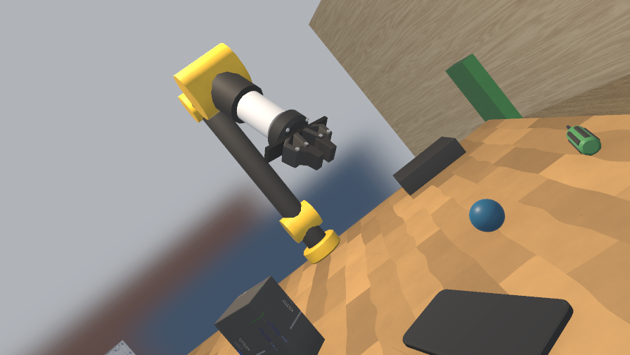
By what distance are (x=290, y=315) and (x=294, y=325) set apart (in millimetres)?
14

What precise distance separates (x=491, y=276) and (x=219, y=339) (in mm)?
787

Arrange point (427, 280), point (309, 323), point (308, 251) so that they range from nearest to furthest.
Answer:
point (427, 280) → point (309, 323) → point (308, 251)

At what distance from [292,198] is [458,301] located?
0.601 meters

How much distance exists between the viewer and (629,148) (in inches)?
16.76

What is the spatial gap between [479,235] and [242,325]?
32.2cm

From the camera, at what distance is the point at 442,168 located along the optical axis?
0.871m

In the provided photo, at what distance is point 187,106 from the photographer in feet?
2.904

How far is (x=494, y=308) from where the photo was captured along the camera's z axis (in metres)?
0.346

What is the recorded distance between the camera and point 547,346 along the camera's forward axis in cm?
27.7

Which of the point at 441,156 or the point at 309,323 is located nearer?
the point at 309,323

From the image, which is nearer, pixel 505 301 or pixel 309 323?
pixel 505 301

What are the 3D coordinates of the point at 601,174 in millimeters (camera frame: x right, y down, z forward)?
(302, -3, 422)

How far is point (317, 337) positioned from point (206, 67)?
1.284ft

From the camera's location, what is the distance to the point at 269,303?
523 mm

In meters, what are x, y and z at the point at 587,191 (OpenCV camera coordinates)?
(0.282, 0.014, 0.414)

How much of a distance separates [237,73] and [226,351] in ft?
2.028

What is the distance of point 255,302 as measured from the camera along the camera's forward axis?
50.8cm

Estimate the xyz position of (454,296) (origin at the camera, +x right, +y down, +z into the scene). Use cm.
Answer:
(14.2, 12.0, 40.6)

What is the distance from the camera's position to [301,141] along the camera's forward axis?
46.3 cm

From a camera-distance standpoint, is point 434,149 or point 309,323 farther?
point 434,149

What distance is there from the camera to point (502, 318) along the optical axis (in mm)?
329

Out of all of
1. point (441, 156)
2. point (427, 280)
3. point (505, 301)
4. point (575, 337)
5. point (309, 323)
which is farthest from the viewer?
point (441, 156)
